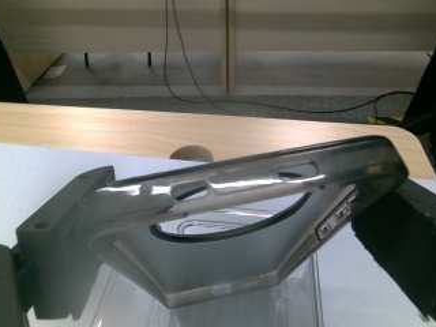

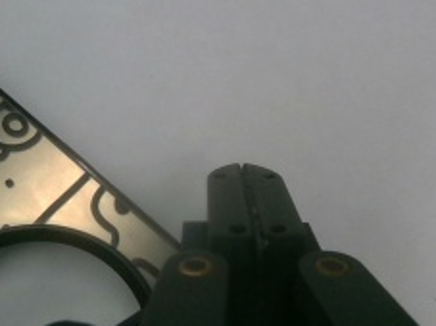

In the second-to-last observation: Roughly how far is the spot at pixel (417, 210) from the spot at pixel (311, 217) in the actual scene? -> 2.7 cm
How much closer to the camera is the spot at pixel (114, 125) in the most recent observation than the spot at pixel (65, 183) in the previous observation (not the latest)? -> 16.1 cm
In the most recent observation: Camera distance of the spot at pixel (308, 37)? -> 15.4 cm
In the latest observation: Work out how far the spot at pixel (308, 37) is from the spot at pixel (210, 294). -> 11.8 cm
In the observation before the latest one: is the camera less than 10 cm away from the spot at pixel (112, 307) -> No
